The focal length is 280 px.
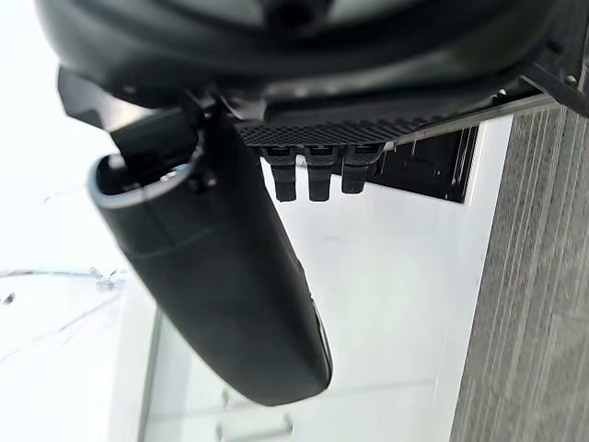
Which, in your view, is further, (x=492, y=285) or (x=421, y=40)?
(x=492, y=285)

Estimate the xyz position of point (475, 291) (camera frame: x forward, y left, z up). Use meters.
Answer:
(0.684, -0.436, -0.167)

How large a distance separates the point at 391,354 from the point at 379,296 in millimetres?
138

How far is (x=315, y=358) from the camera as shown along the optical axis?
74 mm

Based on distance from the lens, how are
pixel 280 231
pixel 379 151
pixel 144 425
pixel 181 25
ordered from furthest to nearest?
pixel 144 425 → pixel 379 151 → pixel 280 231 → pixel 181 25

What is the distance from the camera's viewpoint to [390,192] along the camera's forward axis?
0.547 m

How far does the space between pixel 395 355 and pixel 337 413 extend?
0.166 metres

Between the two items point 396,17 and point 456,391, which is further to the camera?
point 456,391

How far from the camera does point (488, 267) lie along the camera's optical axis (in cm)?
67.7

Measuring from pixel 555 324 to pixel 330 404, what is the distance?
47.4cm

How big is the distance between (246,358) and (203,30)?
0.064 metres

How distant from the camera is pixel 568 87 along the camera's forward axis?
0.315 ft

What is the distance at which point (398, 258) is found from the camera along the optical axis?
1.866ft

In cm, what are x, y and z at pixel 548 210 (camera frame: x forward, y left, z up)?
(58.5, -52.9, 2.8)

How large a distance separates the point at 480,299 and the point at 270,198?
793mm

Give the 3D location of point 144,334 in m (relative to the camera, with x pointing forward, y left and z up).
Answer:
(0.359, 0.200, -0.143)

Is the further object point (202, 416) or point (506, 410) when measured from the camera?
point (506, 410)

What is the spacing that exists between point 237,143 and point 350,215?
0.468 m

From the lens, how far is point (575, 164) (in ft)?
1.810

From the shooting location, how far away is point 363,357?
55.3 cm

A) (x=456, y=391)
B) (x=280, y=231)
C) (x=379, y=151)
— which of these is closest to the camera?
(x=280, y=231)

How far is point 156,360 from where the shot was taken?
0.389 metres

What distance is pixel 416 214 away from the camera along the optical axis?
0.580m
